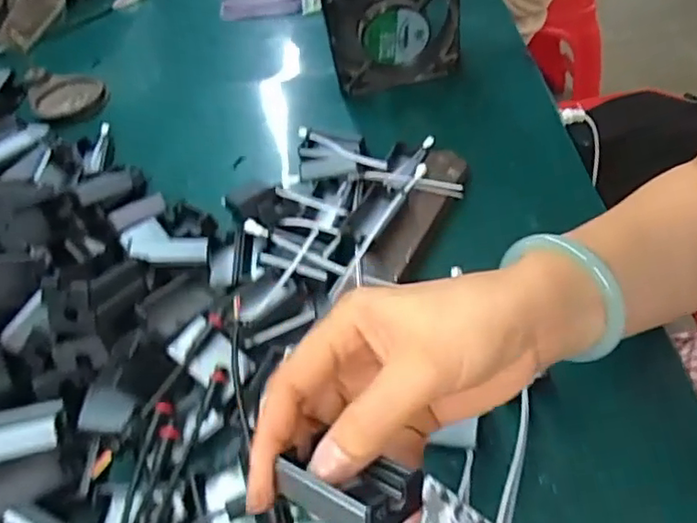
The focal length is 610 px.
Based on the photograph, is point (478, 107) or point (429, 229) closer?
point (429, 229)

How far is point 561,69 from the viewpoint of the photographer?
1.548 m

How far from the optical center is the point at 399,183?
0.477 meters

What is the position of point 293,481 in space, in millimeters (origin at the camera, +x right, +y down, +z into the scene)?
(-19, 80, 245)

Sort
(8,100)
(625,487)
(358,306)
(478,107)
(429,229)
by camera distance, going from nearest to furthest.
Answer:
1. (358,306)
2. (625,487)
3. (429,229)
4. (478,107)
5. (8,100)

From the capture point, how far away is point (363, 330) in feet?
0.893

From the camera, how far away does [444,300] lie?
0.257 meters

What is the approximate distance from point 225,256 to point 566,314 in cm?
28.3

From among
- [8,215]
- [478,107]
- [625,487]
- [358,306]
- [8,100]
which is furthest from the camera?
[8,100]

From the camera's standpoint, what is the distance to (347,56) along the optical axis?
0.562 m

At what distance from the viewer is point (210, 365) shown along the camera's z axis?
0.404m

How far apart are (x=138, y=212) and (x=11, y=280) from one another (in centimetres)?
11.1

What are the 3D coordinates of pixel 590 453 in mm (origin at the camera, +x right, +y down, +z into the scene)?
(138, 107, 344)

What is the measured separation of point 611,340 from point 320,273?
0.206 metres

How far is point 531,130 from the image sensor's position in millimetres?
572

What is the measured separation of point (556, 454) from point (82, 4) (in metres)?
0.781

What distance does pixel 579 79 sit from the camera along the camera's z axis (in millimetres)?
1269

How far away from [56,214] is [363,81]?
28.5 centimetres

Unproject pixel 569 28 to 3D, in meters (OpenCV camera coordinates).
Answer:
(0.467, -0.489, 1.177)

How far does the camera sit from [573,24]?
1170 mm

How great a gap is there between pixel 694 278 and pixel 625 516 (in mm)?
135
